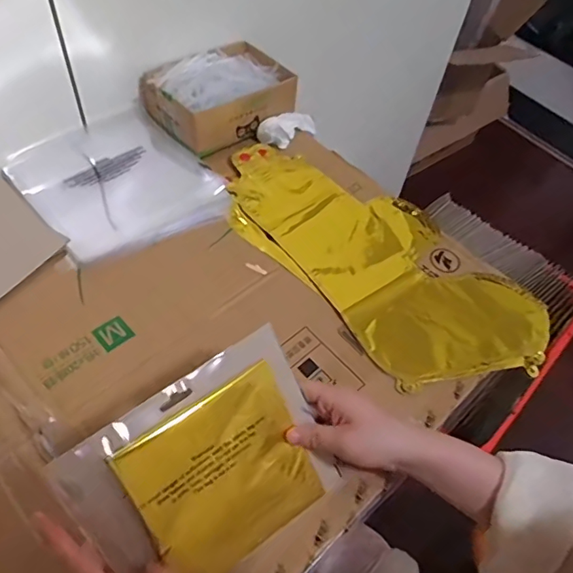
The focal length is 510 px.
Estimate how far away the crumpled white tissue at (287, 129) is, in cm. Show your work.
Endpoints: (259, 141), (311, 117)
Real size ≈ 8.4 cm
Size in pixels = √((311 − 259)² + (141 − 117)²) = 57 px
Depth = focal length × real size / size in pixels = 510 × 8.4 / 57 = 75.2 cm
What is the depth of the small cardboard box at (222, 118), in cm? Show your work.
Endpoints: (155, 121), (289, 70)
Real size ≈ 20.6 cm
Size in pixels = √((289 − 155)² + (121 − 70)²) = 143 px
Depth = focal length × real size / size in pixels = 510 × 20.6 / 143 = 73.5 cm
